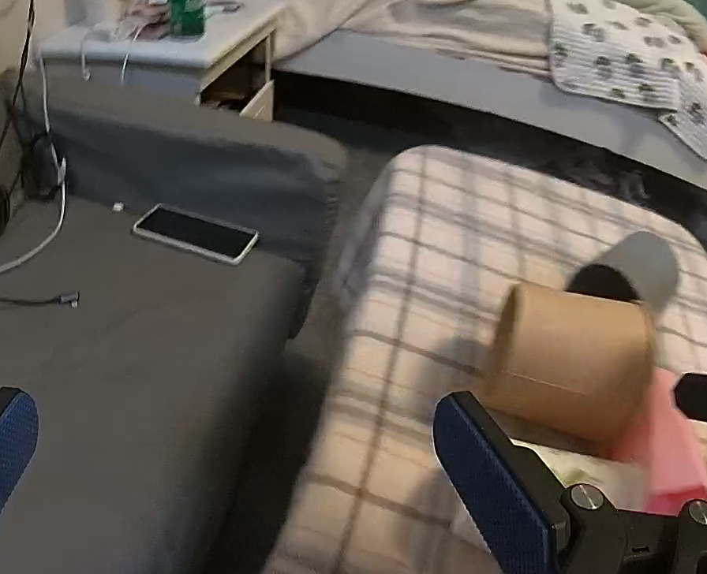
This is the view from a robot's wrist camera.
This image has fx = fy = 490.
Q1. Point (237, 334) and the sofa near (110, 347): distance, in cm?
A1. 14.5 cm

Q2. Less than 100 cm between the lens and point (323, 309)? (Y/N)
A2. Y

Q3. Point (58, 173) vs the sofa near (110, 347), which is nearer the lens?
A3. The sofa near (110, 347)

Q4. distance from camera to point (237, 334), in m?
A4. 0.536 m

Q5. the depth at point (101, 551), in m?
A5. 0.341 m

